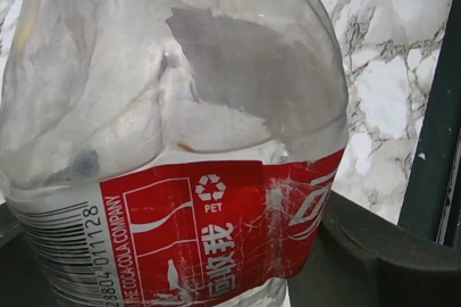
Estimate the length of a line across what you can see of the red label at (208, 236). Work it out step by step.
Real span ≈ 4.0 cm
Endpoints: (113, 255), (321, 214)
Apparent span = √((321 − 113)² + (255 − 214)²) = 212 px
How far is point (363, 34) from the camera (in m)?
0.31
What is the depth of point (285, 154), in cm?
7.6
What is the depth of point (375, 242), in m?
0.08
